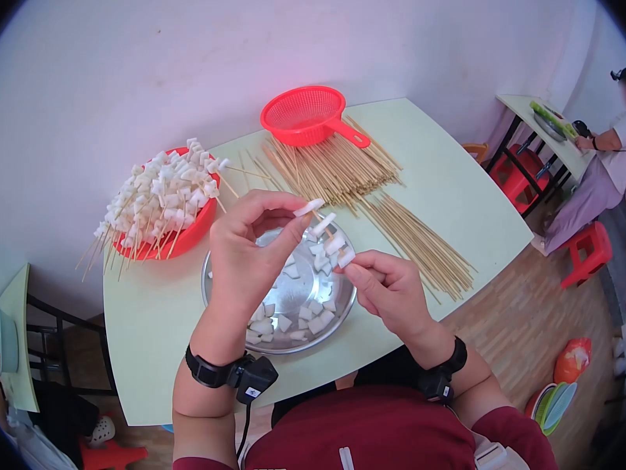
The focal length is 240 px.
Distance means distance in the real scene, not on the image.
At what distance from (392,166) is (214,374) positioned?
1.681ft

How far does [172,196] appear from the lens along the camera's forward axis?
348 mm

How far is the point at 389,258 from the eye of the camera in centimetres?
23.1

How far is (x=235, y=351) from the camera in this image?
0.705 feet

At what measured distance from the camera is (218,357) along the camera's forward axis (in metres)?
0.201

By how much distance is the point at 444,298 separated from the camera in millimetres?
366

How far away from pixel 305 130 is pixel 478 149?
3.189ft

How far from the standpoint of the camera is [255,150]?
0.545m

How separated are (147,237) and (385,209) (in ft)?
1.471

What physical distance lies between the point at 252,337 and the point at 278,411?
260 mm

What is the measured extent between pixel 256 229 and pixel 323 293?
19.1cm

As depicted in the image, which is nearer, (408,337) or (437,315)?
(408,337)

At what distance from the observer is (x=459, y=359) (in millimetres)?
244

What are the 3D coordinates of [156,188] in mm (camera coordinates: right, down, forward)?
(-237, -69, 304)

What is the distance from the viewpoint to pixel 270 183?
0.488 m

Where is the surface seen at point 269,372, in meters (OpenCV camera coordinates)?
(-0.045, 0.142, 0.217)

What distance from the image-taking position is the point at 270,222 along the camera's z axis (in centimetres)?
23.7

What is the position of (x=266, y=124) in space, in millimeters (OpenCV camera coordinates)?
(-100, -238, 473)

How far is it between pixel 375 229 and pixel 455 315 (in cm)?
90.5
